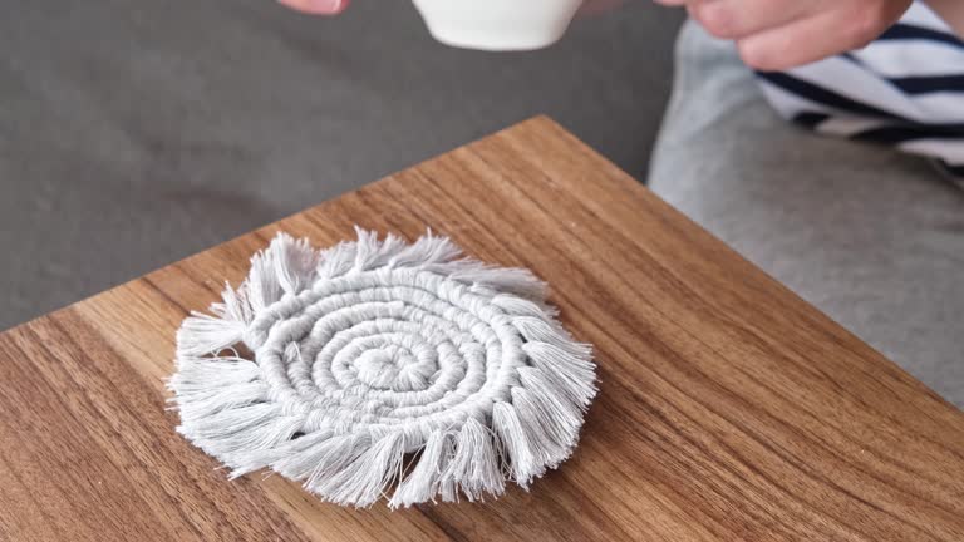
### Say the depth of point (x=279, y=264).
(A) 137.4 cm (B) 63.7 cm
(B)

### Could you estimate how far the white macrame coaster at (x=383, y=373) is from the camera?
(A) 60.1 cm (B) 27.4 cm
(A)

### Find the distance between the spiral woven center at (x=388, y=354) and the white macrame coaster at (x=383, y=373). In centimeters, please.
1.0 cm

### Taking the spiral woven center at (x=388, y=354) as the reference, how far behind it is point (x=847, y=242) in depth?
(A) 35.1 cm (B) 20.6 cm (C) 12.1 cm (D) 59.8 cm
(B)

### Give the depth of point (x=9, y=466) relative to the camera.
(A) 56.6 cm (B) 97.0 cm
(A)

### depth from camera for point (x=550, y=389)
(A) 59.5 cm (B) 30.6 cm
(A)

